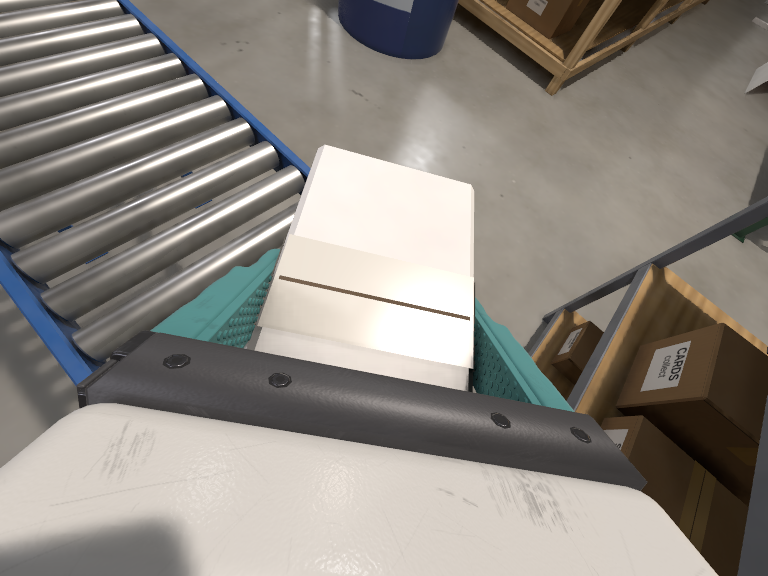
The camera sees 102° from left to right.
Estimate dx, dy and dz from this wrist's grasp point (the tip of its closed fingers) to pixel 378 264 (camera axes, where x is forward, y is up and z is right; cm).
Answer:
(-3.2, 1.3, 0.4)

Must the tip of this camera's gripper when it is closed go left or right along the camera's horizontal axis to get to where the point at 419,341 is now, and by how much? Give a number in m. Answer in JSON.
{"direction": "right", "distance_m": 0.023}

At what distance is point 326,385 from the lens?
0.068 m

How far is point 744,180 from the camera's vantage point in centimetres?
249.3

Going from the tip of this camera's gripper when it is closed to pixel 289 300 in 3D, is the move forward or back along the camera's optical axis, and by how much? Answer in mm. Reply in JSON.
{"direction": "back", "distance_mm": 49}

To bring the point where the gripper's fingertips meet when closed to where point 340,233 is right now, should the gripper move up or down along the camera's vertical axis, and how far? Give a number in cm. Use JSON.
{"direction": "up", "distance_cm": 2.9}

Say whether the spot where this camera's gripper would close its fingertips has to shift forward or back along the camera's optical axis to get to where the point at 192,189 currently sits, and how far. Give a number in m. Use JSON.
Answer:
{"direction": "forward", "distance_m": 0.335}

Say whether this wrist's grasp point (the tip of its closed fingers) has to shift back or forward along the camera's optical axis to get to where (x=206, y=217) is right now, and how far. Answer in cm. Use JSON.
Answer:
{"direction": "forward", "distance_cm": 31.3}

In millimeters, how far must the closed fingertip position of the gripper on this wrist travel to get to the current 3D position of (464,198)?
78

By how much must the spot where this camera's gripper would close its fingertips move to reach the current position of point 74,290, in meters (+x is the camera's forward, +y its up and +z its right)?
(0.227, -0.002, -0.405)

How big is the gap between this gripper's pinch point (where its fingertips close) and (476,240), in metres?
1.547

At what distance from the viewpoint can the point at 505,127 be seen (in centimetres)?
212.5

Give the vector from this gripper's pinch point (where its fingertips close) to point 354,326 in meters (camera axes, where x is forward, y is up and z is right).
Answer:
(-0.048, -0.016, -0.006)

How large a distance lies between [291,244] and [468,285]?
0.297 ft

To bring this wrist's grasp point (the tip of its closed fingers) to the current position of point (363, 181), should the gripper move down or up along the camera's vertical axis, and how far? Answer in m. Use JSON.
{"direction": "up", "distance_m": 0.062}

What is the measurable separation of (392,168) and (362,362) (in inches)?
4.61

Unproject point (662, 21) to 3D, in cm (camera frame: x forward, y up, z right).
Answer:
(319.7, 274.5, 286.8)

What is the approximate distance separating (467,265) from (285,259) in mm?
93

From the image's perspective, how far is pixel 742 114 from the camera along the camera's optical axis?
10.002 ft

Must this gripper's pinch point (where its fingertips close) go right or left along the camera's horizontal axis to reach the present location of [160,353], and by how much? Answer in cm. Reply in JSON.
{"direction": "left", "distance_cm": 3.9}
